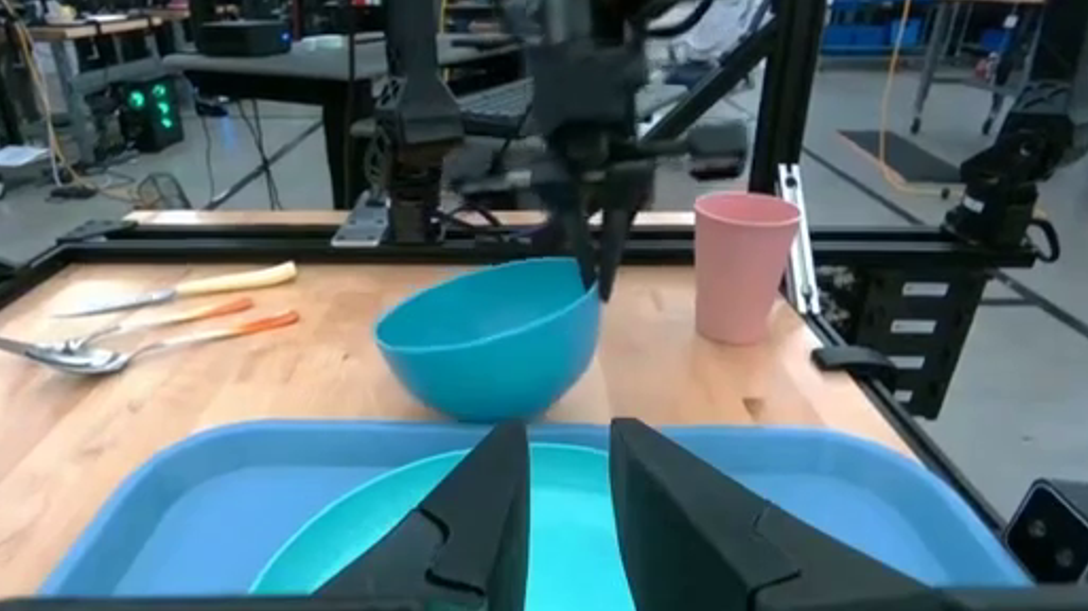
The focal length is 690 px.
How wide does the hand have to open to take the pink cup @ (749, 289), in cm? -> 6.4 centimeters
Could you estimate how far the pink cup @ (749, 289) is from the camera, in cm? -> 51.5 centimeters
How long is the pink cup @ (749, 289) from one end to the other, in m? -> 0.117 meters
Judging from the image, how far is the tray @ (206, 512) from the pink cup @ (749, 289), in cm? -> 39.7 centimeters
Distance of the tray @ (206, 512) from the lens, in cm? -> 37.6 centimeters
